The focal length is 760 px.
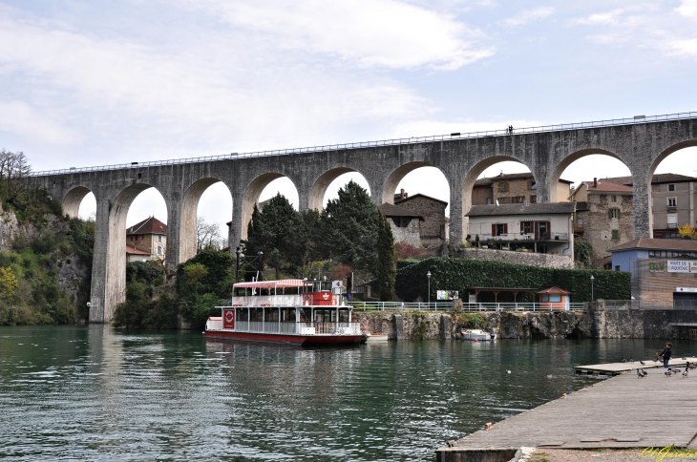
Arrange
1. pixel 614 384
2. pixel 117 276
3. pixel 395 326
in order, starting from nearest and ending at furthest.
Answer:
pixel 614 384, pixel 395 326, pixel 117 276

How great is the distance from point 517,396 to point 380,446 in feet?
26.2

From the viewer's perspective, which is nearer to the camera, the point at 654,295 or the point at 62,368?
the point at 62,368

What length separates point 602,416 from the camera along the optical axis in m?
15.9

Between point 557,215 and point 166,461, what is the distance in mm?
51318

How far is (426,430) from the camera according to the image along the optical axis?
1756 centimetres

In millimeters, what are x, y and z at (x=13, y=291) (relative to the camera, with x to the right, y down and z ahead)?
(-32149, 5825, 72812)

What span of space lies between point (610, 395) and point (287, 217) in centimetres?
4646

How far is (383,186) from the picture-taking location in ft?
222

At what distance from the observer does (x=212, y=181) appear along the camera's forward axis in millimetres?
77562

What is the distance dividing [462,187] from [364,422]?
47594mm

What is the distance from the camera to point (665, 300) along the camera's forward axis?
53.3 meters

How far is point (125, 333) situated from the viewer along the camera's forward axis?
59.0 m

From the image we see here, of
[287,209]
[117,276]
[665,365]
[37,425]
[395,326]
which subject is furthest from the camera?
[117,276]

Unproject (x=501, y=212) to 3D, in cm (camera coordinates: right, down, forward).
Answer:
(1299, -158, 6425)

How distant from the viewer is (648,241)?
5478 centimetres

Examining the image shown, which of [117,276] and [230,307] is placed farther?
[117,276]

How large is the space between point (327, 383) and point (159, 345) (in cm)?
2141

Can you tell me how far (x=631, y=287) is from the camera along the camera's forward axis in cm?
5481

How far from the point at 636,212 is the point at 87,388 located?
152 ft

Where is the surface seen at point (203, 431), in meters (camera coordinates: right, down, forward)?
(-3.33, 4.63, 17.47)

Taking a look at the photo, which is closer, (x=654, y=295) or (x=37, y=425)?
(x=37, y=425)

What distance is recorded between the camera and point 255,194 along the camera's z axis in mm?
75562
